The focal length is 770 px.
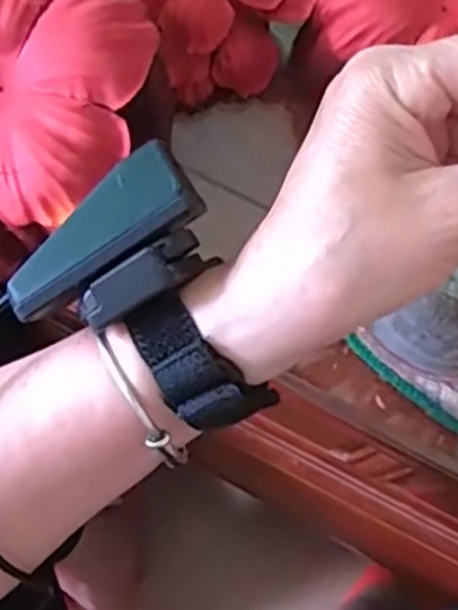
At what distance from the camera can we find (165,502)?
879mm

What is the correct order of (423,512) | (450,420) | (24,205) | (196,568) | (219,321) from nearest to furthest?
(219,321)
(24,205)
(450,420)
(423,512)
(196,568)

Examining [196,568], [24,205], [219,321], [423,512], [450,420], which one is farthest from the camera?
[196,568]

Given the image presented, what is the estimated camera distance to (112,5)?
313 millimetres

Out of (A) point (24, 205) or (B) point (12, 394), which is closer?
(B) point (12, 394)

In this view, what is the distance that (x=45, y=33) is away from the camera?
0.317m

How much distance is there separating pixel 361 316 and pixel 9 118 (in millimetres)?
170

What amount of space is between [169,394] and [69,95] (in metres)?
0.137

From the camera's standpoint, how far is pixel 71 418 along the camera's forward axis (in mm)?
255

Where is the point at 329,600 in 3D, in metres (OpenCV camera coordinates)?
(0.106, 0.316, 0.838)

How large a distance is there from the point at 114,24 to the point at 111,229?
0.357ft

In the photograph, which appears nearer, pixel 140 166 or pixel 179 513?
pixel 140 166

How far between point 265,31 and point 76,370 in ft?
0.788

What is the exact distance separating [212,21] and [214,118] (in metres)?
0.052

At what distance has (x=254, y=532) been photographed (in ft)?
2.865

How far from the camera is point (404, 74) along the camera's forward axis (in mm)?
236

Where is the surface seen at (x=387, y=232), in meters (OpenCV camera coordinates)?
(0.045, -0.021, 0.230)

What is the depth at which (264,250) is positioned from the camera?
24.5 cm

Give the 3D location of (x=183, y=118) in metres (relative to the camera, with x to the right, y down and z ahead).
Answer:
(-0.025, -0.100, 0.416)

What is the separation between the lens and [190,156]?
425mm

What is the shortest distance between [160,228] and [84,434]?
74 millimetres

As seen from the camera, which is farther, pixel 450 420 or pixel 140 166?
pixel 450 420

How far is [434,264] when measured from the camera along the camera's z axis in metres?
0.237
